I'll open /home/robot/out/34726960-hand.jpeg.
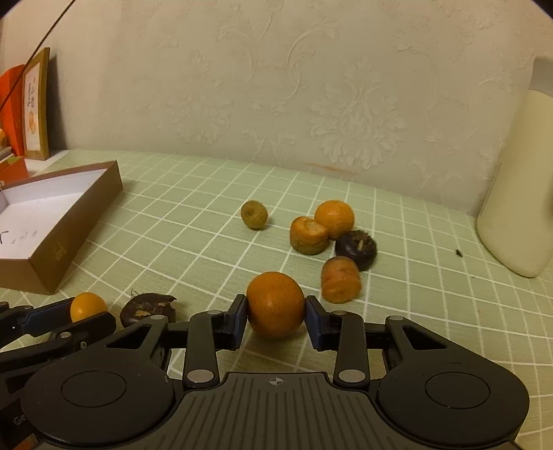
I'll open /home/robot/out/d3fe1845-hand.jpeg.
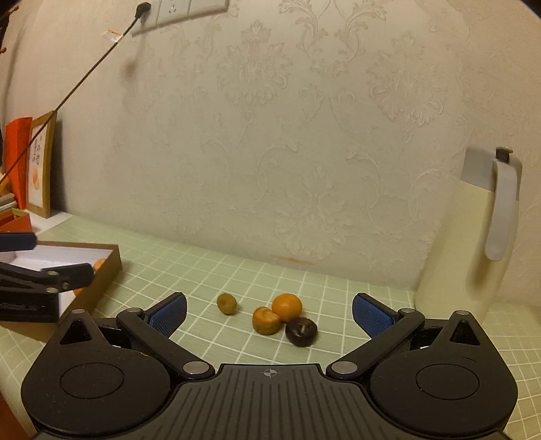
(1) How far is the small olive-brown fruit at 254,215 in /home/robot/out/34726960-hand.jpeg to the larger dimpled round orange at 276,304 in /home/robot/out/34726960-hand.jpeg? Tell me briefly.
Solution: Around 13.6 centimetres, point to point.
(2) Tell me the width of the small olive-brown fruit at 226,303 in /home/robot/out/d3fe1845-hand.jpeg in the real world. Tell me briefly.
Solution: Around 2.9 centimetres, I'd say.
